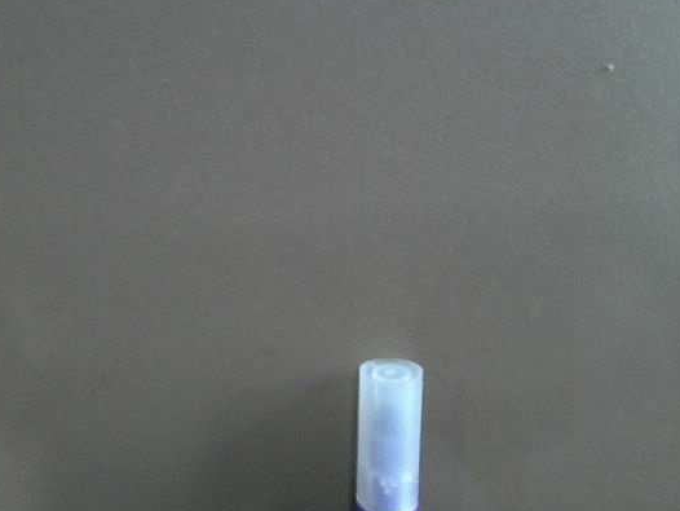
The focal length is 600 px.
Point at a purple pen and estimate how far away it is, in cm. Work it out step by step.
Pixel: (388, 382)
Edges: (359, 441), (419, 442)
Apparent size = sqrt((419 - 359)^2 + (442 - 441)^2) = 60 px
Actual size: about 1.5 cm
Depth = focal length * actual size / apparent size = 600 * 1.5 / 60 = 15.0 cm
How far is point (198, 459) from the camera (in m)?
0.157
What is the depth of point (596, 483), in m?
0.161
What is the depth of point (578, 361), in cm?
15.6
